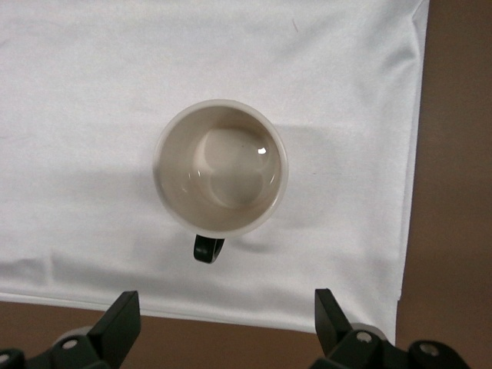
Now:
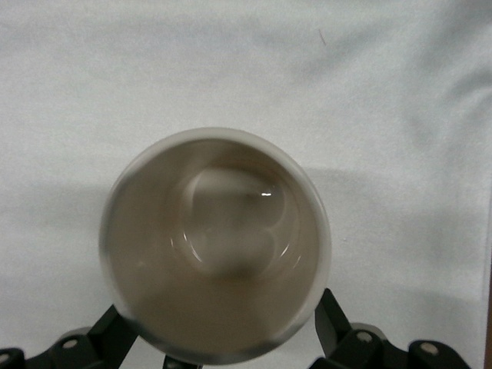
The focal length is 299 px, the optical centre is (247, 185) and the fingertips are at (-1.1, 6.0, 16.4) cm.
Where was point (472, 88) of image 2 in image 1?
[398, 61]
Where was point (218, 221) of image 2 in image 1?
[223, 165]
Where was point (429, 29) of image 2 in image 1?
[371, 17]
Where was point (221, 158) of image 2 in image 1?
[223, 121]
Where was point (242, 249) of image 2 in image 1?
[240, 183]
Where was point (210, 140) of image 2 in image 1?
[216, 107]
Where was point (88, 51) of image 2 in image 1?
[121, 42]
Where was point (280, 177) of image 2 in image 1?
[265, 134]
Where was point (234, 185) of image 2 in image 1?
[233, 140]
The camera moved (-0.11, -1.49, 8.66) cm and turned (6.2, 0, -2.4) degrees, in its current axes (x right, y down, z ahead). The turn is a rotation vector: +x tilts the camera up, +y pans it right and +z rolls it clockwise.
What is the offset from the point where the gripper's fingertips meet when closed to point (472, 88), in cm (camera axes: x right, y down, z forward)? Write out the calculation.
Same point in image 1: (398, 61)
Lens distortion: small
With the camera's turn undone = (398, 61) rotated by (-6.2, 0, 2.4) degrees = (397, 104)
Parallax in x = 397 - 472 = -75 px
Pixels from centre = 397 - 247 = 150 px
Depth = (focal length * move right - pixels from centre * move ahead) / parallax = (299 * (-0.11) - 150 * 8.66) / (-75) = (-32.89 - 1299) / (-75) = -1331.89 / (-75) = 17.8 cm
Right of the camera ≈ 13.6 cm
Down from the camera ≈ -5.8 cm
From the fingertips = (right, down, depth) - fingertips = (13.6, -5.8, 17.8) - (-1.1, 6.0, 16.4) = (14.7, -11.8, 1.4) cm
Is that point where the fingertips would close? no
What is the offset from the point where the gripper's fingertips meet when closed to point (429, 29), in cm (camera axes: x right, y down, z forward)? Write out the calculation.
Same point in image 1: (371, 17)
Lens distortion: small
With the camera's turn undone = (371, 17) rotated by (-6.2, 0, 2.4) degrees = (371, 62)
Parallax in x = 371 - 429 = -58 px
Pixels from centre = 371 - 247 = 124 px
Depth = (focal length * move right - pixels from centre * move ahead) / parallax = (299 * (-0.11) - 124 * 8.66) / (-58) = (-32.89 - 1073.84) / (-58) = -1106.73 / (-58) = 19.1 cm
Right of the camera ≈ 11.8 cm
Down from the camera ≈ -10.2 cm
From the fingertips = (right, down, depth) - fingertips = (11.8, -10.2, 19.1) - (-1.1, 6.0, 16.4) = (12.9, -16.2, 2.7) cm
Is that point where the fingertips would close? no
